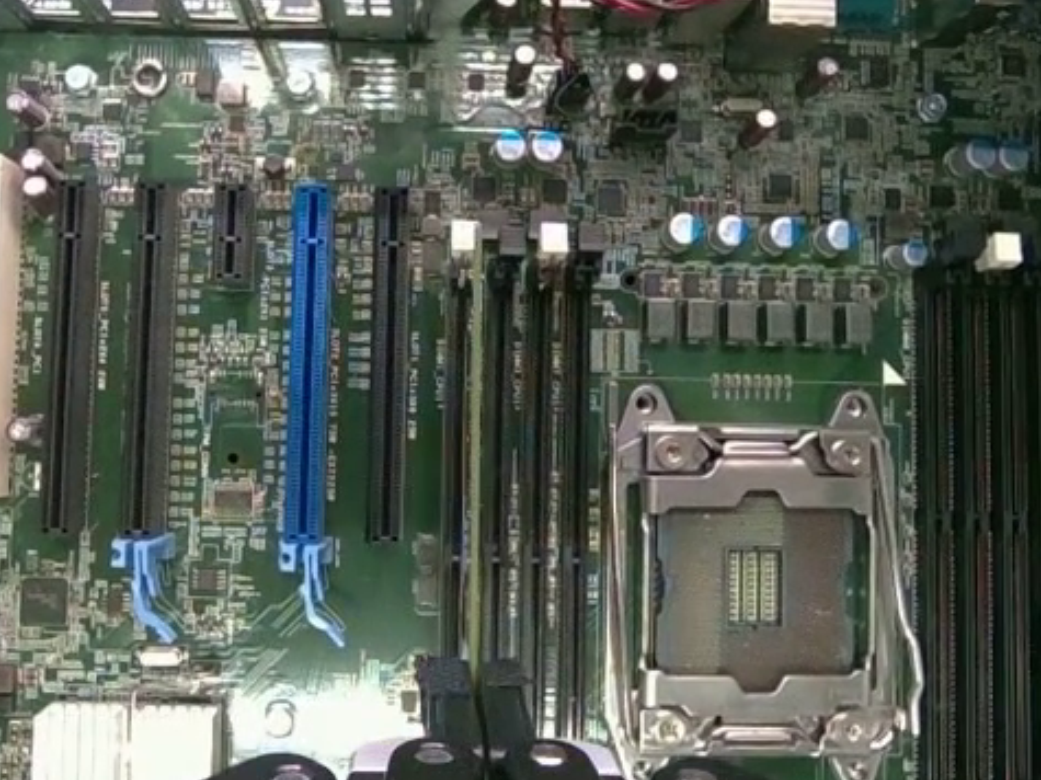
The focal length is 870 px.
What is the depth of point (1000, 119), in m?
0.233
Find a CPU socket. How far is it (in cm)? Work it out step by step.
Pixel: (754, 597)
Edge pixels: (758, 754), (768, 425)
Span in pixels = sqrt((768 - 758)^2 + (754 - 425)^2) = 329 px
True span: about 8.3 cm
Distance from the camera = focal length * true span / span in pixels = 870 * 8.3 / 329 = 21.9 cm
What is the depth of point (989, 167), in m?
0.226
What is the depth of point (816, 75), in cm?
22.2
